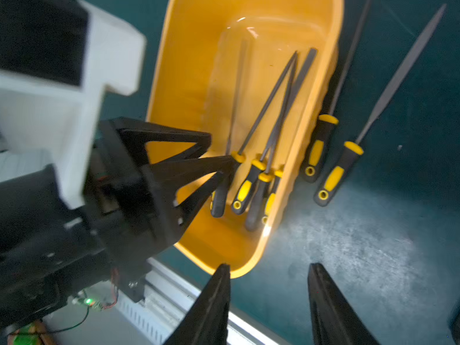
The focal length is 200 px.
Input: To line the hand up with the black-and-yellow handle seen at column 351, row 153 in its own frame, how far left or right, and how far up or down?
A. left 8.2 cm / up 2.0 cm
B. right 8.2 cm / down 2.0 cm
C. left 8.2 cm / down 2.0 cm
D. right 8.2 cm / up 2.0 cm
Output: D
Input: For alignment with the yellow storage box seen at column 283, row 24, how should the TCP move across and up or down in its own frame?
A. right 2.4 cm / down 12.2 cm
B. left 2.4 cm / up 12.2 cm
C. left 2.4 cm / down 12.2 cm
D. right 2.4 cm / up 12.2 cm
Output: D
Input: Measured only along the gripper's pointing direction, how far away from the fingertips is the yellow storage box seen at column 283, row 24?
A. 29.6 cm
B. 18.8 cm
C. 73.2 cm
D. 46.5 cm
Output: B
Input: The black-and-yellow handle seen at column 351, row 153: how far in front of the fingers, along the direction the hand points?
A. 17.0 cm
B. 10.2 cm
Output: B
